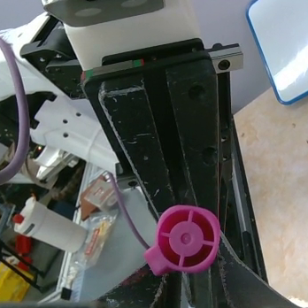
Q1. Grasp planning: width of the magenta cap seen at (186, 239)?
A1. around 1.6 centimetres

